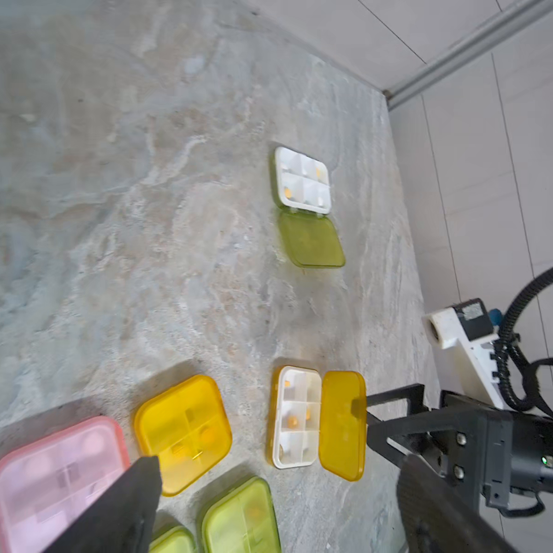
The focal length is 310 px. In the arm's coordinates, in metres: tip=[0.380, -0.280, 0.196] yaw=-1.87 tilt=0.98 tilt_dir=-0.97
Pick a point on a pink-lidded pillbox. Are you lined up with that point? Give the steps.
Pink-lidded pillbox: pixel (50, 479)
Going straight down, the gripper lands at: (110, 411)
Gap right in the image: about -0.032 m
Gap up in the image: about -0.035 m
Image right, in the arm's axes = (cos(yaw), sin(yaw)) = (cos(-1.87), sin(-1.87)) = (-0.295, -0.956)
Image up, in the arm's axes = (-sin(yaw), cos(yaw)) = (0.956, -0.295)
Move = gap right * image right + gap up * image up = -0.032 * (-0.295, -0.956) + (-0.035) * (0.956, -0.295) = (-0.024, 0.041) m
New position = tip + move = (0.380, -0.280) + (-0.024, 0.041) = (0.356, -0.239) m
Distance to move = sqrt((-0.024)^2 + 0.041^2) = 0.048 m
Lined up (within 0.02 m)? 0.048 >= 0.02, so no
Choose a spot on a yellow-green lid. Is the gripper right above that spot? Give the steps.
Yellow-green lid: pixel (241, 519)
Going straight down, the gripper lands at: (110, 411)
Gap right in the image: about 0.111 m
Gap up in the image: about -0.091 m
Image right, in the arm's axes = (cos(yaw), sin(yaw)) = (cos(-1.87), sin(-1.87)) = (-0.295, -0.956)
Image up, in the arm's axes = (-sin(yaw), cos(yaw)) = (0.956, -0.295)
Move = gap right * image right + gap up * image up = 0.111 * (-0.295, -0.956) + (-0.091) * (0.956, -0.295) = (-0.120, -0.079) m
New position = tip + move = (0.380, -0.280) + (-0.120, -0.079) = (0.260, -0.359) m
Distance to move = sqrt((-0.120)^2 + (-0.079)^2) = 0.144 m
Lined up (within 0.02 m)? 0.144 >= 0.02, so no
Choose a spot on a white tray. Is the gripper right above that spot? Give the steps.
White tray: pixel (302, 173)
Going straight down, the gripper lands at: (110, 411)
Gap right in the image: about 0.181 m
Gap up in the image: about 0.246 m
Image right, in the arm's axes = (cos(yaw), sin(yaw)) = (cos(-1.87), sin(-1.87)) = (-0.295, -0.956)
Image up, in the arm's axes = (-sin(yaw), cos(yaw)) = (0.956, -0.295)
Move = gap right * image right + gap up * image up = 0.181 * (-0.295, -0.956) + 0.246 * (0.956, -0.295) = (0.182, -0.246) m
New position = tip + move = (0.380, -0.280) + (0.182, -0.246) = (0.562, -0.526) m
Distance to move = sqrt(0.182^2 + (-0.246)^2) = 0.306 m
Lined up (within 0.02 m)? 0.306 >= 0.02, so no
